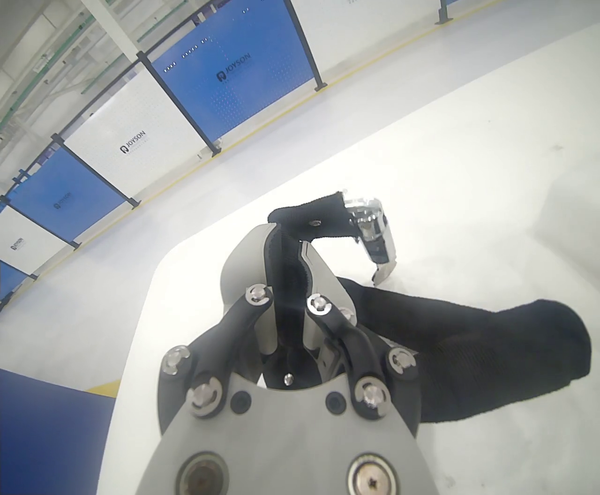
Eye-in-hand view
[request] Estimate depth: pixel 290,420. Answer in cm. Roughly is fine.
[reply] 6 cm
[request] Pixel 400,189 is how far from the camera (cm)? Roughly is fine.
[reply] 24 cm
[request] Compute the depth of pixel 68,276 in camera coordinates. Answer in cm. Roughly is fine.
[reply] 283 cm
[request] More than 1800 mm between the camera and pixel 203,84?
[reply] Yes
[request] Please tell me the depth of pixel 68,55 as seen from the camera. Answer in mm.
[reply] 2829 mm
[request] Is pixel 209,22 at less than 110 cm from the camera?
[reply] No
